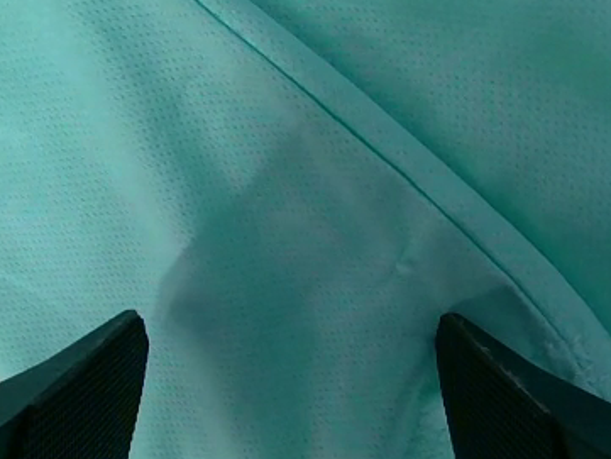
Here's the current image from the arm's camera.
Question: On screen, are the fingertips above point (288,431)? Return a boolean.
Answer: True

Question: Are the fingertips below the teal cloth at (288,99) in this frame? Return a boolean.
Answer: True

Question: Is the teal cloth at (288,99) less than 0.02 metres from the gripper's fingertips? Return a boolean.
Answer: False

